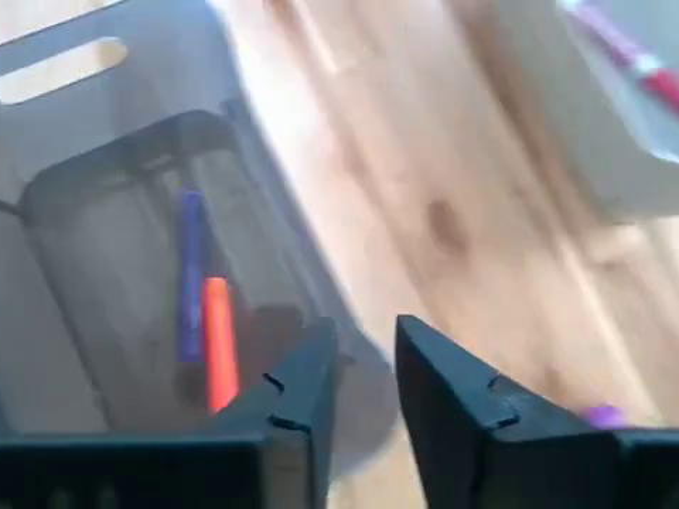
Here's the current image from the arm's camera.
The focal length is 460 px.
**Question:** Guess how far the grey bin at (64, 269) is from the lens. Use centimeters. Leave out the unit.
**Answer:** 23

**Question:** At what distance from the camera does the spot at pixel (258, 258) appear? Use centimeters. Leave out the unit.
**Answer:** 24

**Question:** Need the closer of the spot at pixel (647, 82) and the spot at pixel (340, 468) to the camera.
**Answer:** spot at pixel (340, 468)

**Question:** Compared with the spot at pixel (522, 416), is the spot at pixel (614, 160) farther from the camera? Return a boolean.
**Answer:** True

